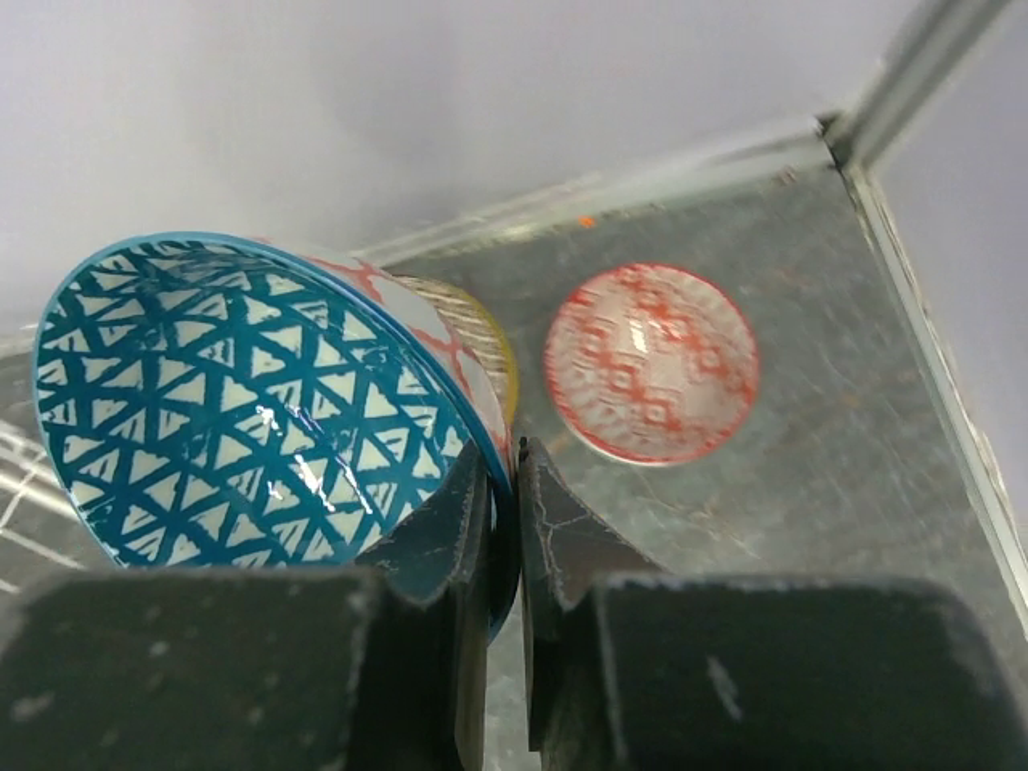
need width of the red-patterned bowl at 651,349 12.2 centimeters
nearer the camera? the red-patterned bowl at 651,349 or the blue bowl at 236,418 The blue bowl
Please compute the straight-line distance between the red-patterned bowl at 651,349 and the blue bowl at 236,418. 28.7 centimeters
